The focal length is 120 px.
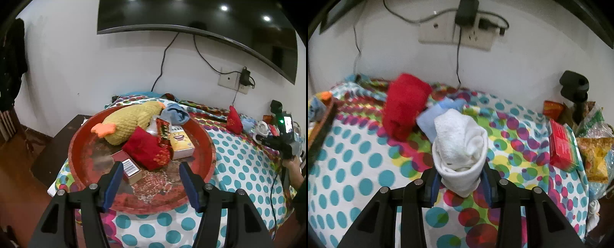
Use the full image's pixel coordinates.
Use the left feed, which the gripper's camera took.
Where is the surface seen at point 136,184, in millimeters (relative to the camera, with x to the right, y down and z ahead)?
(-25, 96, 196)

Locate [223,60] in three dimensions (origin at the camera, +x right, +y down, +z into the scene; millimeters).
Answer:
(298, -296, 349)

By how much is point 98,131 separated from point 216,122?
0.390m

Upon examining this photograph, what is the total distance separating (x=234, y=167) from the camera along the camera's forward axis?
0.747 feet

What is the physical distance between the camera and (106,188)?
73 mm

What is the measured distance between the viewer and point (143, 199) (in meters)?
0.174

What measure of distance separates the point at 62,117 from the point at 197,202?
1005 millimetres

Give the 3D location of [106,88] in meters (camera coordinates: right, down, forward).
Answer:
(-0.223, -0.220, 0.534)

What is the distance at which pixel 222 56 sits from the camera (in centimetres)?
33.9

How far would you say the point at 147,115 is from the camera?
0.866ft

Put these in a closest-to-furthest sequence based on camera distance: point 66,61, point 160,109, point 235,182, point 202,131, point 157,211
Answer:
point 157,211 → point 235,182 → point 202,131 → point 160,109 → point 66,61

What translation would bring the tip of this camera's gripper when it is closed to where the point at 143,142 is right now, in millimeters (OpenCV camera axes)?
(-13, -15, 78)

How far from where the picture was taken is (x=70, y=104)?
0.638m

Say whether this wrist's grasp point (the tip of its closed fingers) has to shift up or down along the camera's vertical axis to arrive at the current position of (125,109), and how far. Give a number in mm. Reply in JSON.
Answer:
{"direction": "up", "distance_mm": 87}

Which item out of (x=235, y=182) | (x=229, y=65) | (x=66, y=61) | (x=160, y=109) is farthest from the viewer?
(x=66, y=61)

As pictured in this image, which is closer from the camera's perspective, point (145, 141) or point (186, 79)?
point (145, 141)

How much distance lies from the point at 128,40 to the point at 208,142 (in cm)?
48.5

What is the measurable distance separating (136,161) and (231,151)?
26.0cm

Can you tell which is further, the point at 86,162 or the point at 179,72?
the point at 179,72

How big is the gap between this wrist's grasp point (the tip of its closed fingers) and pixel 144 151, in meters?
0.078

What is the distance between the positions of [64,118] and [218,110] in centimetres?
100.6

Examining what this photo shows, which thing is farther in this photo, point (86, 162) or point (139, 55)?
point (139, 55)

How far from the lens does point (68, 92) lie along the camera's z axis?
1.925 ft

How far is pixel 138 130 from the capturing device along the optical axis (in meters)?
0.215

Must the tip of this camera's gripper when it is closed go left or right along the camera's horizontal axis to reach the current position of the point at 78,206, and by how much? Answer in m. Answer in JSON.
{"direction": "left", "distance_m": 0.051}

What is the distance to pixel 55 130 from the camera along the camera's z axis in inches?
34.23

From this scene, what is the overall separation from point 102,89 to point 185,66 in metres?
0.417
